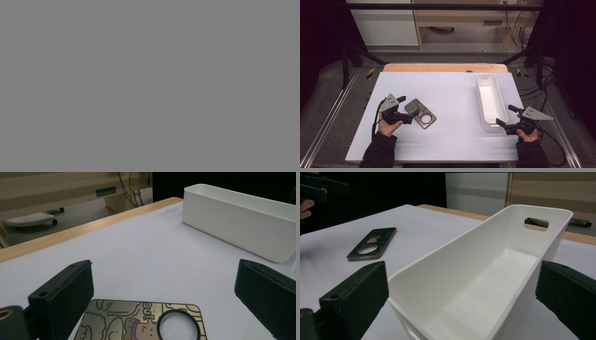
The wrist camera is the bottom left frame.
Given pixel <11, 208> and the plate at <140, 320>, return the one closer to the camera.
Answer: Between pixel <11, 208> and the plate at <140, 320>, the lens is nearest to the plate at <140, 320>.
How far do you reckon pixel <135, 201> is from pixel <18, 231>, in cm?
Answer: The segment joining pixel <135, 201> and pixel <18, 231> has a length of 128.4 cm.
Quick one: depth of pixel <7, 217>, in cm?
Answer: Pixel <7, 217> lies at roughly 107.8 cm from the camera.
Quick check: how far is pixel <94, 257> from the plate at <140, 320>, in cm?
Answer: The plate at <140, 320> lies at a distance from pixel <94, 257> of about 17.9 cm.
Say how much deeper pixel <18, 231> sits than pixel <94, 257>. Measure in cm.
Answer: The distance from the camera to pixel <18, 231> minus the distance to pixel <94, 257> comes out to 124.0 cm.
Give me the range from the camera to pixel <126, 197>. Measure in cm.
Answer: Measured from the camera, pixel <126, 197> is 167.1 cm away.
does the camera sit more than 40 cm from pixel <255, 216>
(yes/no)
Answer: no
